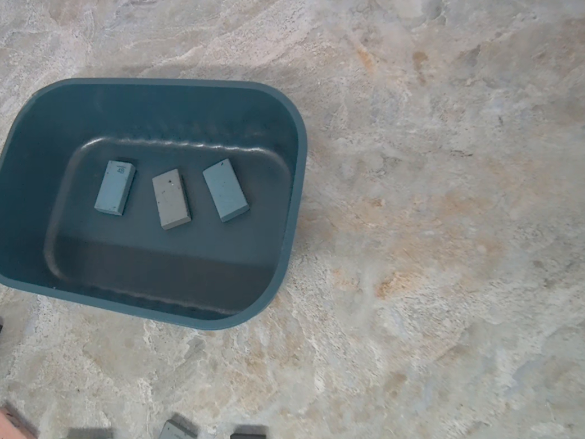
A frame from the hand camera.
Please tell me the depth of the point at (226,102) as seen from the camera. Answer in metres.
~0.290 metres

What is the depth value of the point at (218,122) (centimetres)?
~31.0 centimetres

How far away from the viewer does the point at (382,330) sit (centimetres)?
~27.6 centimetres

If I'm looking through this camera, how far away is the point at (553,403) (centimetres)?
~25.4 centimetres

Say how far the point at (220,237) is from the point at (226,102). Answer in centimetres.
~9.7 centimetres

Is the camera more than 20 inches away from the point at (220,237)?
no

